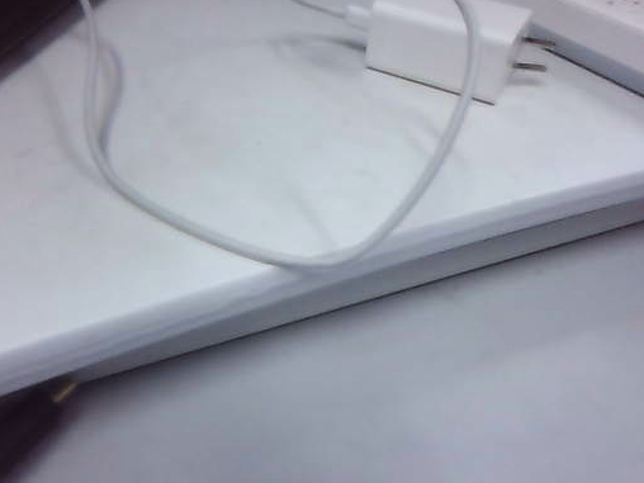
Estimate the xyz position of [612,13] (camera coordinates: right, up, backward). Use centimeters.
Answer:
(13.9, 10.9, -27.7)

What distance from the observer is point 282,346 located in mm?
217

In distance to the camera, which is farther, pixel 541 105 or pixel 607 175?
pixel 541 105

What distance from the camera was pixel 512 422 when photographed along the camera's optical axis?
0.200m

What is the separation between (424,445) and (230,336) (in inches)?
2.97

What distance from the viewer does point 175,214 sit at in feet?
0.623

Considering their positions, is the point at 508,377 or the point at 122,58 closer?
the point at 508,377

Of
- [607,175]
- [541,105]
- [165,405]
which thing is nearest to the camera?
[165,405]

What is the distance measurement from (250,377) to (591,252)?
169mm

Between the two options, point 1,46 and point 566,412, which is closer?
point 566,412

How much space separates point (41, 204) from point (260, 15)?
6.72 inches

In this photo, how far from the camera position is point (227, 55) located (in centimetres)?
27.8

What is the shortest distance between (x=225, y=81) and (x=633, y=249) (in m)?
0.205

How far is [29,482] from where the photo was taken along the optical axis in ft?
0.571

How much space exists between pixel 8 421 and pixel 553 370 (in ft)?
0.612

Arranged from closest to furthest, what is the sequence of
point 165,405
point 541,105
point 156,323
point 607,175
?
point 156,323 → point 165,405 → point 607,175 → point 541,105

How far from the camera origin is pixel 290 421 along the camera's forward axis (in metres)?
0.194

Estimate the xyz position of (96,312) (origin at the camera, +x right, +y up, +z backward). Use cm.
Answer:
(-6.2, -2.0, -16.0)

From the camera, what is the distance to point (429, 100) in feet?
0.852

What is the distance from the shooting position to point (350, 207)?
201mm

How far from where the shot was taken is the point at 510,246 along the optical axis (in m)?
0.230

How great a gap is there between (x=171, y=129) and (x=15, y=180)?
0.058 meters

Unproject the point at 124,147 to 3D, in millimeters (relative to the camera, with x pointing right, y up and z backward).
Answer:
(-73, 35, -218)
